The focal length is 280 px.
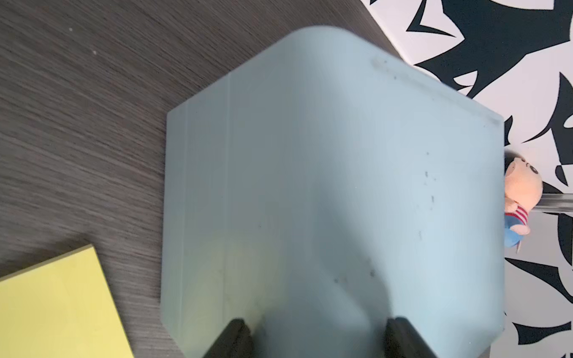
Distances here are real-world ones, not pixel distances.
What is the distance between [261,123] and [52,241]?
6.24 inches

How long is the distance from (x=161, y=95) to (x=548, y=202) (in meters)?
0.877

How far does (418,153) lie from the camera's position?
0.328 ft

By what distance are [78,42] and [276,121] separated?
168mm

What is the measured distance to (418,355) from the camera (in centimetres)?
7.3

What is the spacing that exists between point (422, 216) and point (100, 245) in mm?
188

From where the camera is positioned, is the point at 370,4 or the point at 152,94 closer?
the point at 152,94

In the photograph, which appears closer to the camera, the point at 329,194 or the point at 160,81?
the point at 329,194

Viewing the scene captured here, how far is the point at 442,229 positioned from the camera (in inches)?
4.31

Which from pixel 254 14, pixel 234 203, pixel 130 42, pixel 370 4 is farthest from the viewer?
pixel 370 4

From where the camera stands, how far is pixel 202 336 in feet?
0.406

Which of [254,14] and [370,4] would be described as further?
[370,4]

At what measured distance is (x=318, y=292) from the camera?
0.071 metres

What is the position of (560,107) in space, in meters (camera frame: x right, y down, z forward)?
(0.442, -0.109, 0.415)

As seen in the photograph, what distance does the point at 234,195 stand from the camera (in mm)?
105

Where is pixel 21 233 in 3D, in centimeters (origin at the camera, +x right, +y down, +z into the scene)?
(-14.2, 2.8, 16.8)

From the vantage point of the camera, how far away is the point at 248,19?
25.2cm

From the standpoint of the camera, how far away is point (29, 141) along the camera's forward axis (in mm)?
169

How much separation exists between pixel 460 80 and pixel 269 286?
1.620 ft

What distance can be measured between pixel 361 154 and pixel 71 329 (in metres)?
0.190

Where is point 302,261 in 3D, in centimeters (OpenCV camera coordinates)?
(0.5, 2.0, 7.2)

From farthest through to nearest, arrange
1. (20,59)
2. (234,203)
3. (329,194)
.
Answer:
(20,59) → (234,203) → (329,194)

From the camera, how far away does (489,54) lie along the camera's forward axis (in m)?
0.378
